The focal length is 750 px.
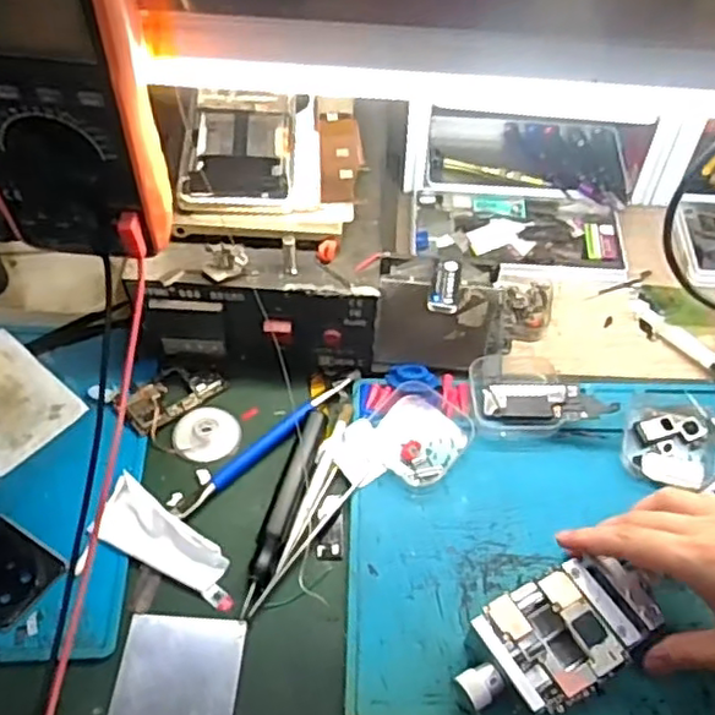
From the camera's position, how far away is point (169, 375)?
539 millimetres

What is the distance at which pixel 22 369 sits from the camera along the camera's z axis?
1.758 feet

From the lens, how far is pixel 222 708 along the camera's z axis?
396 mm

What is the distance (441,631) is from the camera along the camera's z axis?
1.387 feet

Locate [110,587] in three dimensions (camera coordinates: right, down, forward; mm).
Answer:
(-147, 138, 438)

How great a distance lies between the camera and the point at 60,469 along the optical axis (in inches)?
19.39

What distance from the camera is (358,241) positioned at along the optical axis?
517 mm

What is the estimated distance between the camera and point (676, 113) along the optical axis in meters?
0.613

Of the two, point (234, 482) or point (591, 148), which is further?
point (591, 148)

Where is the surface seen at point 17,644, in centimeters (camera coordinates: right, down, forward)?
(-19.4, 16.4, 41.7)

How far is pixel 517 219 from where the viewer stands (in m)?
0.656

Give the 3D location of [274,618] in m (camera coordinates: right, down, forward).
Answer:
(-0.049, 0.155, 0.429)

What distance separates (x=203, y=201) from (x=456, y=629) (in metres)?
0.310

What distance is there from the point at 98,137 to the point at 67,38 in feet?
0.156

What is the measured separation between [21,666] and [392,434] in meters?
0.264

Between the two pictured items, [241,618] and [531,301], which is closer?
[241,618]

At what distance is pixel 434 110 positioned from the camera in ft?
2.050

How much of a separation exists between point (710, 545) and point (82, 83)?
0.366 metres

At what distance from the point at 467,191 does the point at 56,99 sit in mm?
401

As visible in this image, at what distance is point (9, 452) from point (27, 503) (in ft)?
0.135

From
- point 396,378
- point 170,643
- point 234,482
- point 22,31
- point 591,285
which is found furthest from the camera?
point 591,285

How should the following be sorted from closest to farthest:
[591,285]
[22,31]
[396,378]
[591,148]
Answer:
[22,31], [396,378], [591,285], [591,148]

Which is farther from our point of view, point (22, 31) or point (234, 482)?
point (234, 482)
